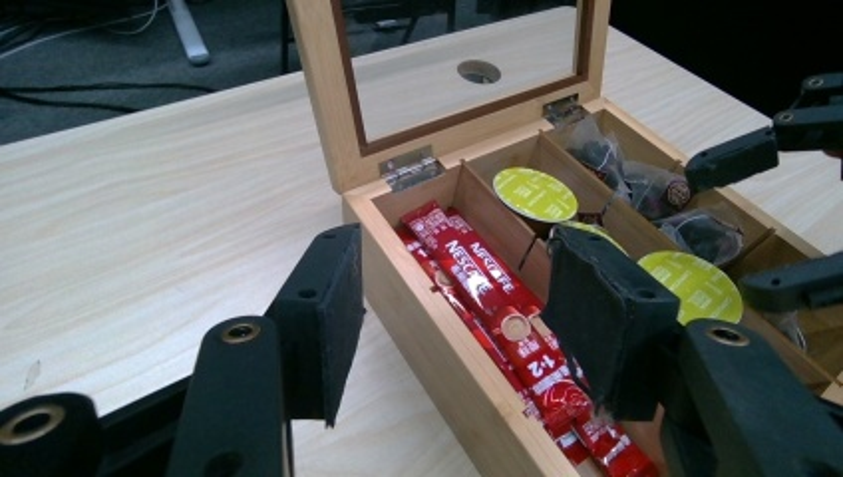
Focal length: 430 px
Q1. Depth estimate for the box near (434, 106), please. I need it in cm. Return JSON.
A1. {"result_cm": 27.1}

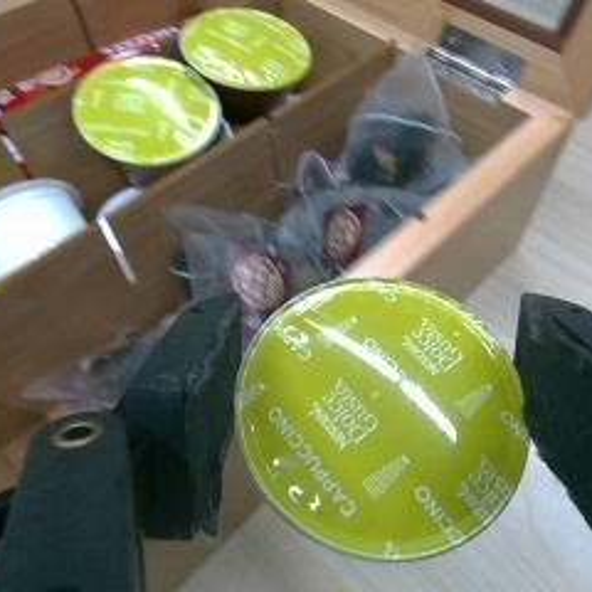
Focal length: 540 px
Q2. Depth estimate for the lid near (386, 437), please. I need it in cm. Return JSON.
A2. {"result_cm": 8.1}

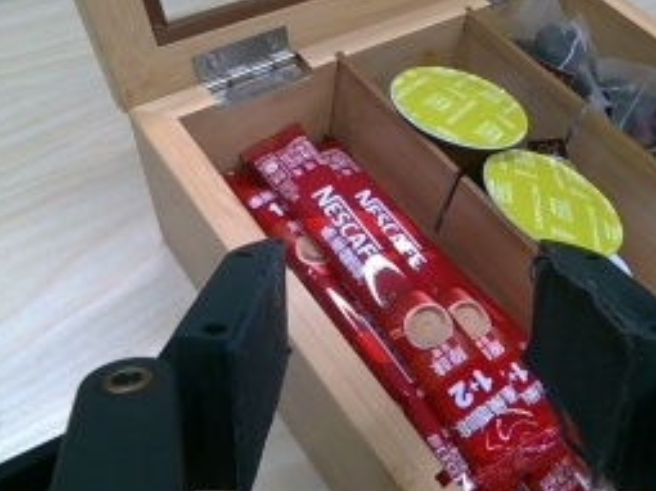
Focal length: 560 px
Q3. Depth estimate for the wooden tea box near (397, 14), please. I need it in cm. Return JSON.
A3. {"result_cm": 23.3}

